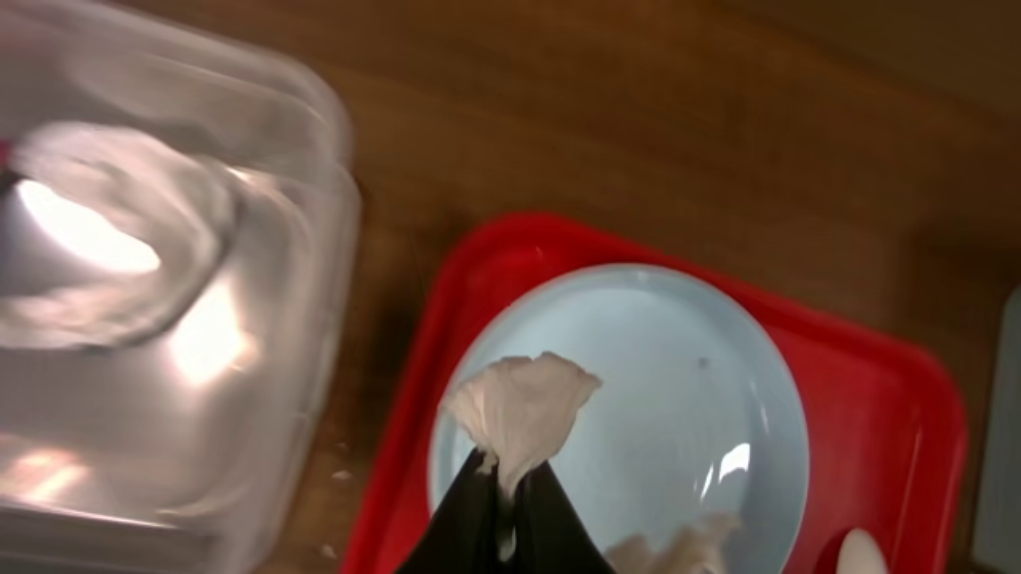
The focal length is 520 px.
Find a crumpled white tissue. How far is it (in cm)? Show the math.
Pixel: (519, 405)
Edge pixels: (481, 370), (561, 447)
Span in pixels = √((561 - 481)² + (447 - 370)²) = 111 px
Real span ≈ 2.1 cm
Depth = focal length × real span / span in pixels = 520 × 2.1 / 111 = 9.8 cm
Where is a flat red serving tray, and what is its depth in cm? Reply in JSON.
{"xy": [894, 397], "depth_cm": 29.1}
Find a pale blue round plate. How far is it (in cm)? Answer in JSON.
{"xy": [670, 416], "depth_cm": 26.4}
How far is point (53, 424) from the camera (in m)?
0.21
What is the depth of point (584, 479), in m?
0.25
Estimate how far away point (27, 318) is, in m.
0.20
